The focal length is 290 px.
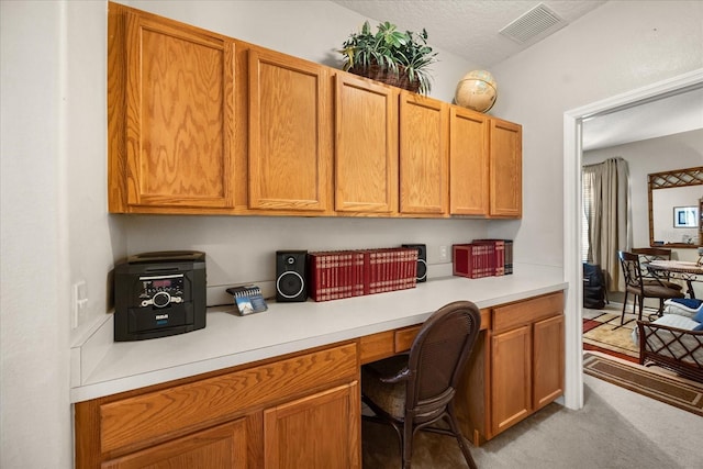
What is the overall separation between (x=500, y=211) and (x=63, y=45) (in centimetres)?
250

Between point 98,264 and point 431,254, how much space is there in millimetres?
2065

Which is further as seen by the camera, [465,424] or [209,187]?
[465,424]

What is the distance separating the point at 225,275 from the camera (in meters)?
1.61

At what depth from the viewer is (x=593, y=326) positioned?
151 inches

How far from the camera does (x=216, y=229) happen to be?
1595 millimetres

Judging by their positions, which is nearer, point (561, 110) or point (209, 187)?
point (209, 187)

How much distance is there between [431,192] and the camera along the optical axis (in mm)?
1948

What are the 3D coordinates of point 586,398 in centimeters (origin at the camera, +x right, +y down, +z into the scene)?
(180, 126, 225)

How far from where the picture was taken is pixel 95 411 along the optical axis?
0.82m

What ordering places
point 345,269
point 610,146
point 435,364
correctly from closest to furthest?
point 435,364 → point 345,269 → point 610,146

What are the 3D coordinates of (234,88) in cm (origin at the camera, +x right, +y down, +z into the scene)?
(-53, -66, 133)

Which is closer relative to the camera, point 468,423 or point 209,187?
point 209,187

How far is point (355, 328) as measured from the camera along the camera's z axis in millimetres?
1236

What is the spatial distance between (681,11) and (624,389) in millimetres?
2647

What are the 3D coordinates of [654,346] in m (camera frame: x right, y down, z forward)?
(2.75, 1.02, 2.66)

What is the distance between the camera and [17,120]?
72 centimetres

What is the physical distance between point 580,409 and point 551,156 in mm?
1885

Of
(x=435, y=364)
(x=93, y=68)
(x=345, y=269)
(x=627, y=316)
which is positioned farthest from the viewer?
(x=627, y=316)

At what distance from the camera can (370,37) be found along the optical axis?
1713 mm

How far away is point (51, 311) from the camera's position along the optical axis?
75cm

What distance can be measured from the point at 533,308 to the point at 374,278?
1086mm

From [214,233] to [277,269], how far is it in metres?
0.39
